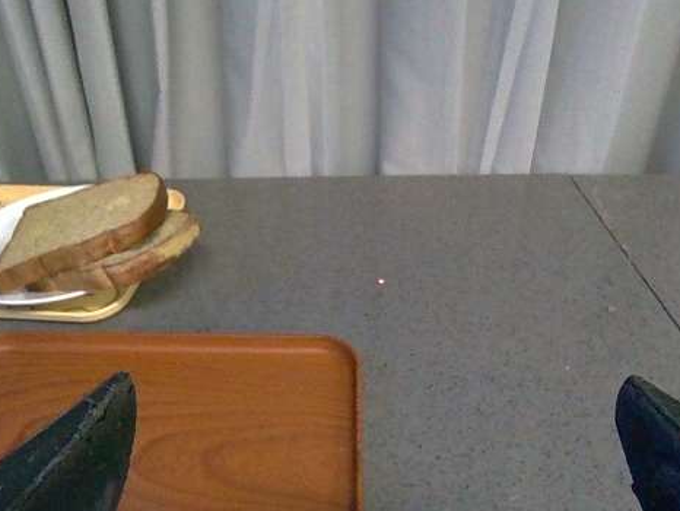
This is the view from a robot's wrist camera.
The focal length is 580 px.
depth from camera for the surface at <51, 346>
It's roughly 17.9 in from the lens.
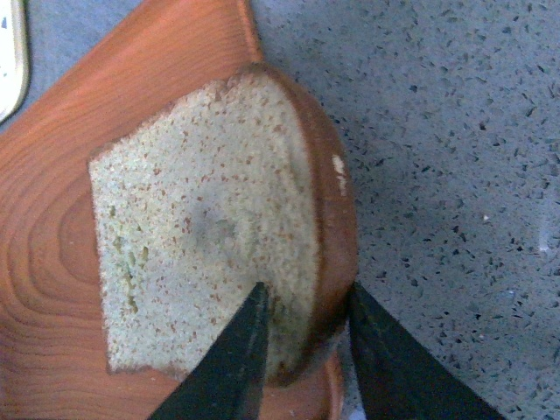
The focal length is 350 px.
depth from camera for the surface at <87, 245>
It's roughly 8.4 in from the lens.
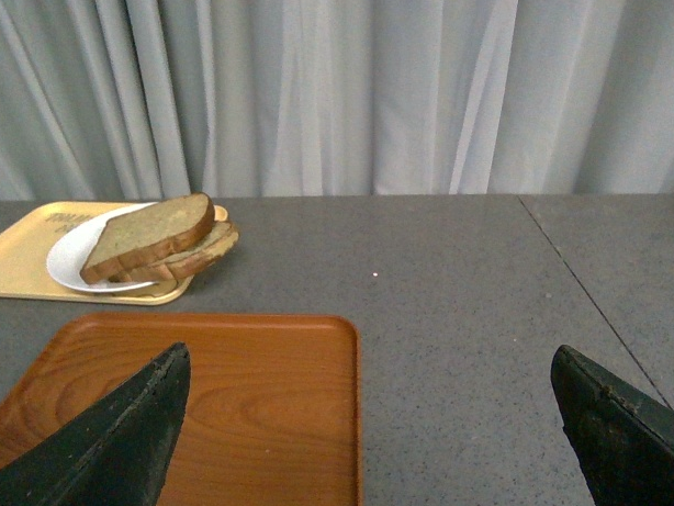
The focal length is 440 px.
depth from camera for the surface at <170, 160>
It's roughly 26.9 in from the lens.
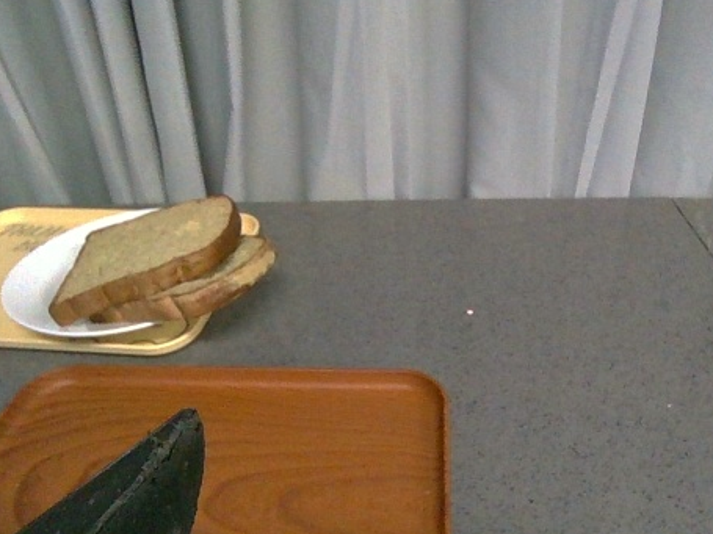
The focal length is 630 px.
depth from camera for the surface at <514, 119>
It's roughly 25.1 in from the lens.
